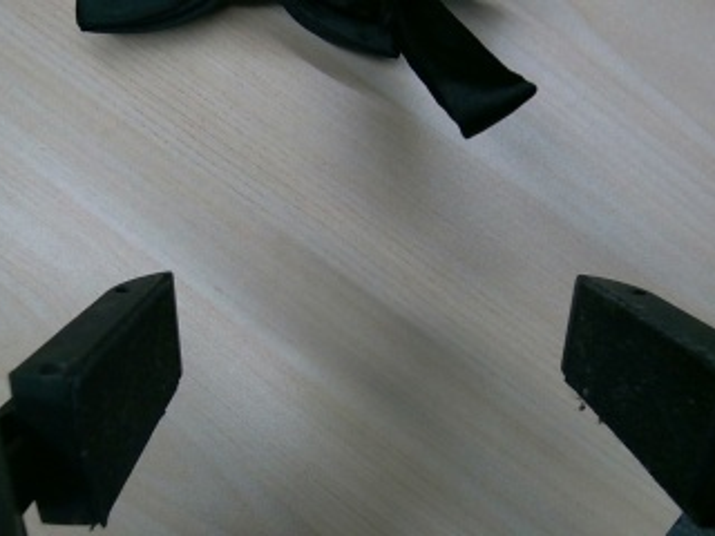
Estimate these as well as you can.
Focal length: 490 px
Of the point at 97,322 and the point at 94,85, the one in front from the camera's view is the point at 97,322.
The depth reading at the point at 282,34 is 14.6 centimetres.
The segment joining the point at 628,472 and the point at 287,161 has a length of 13.5 centimetres.
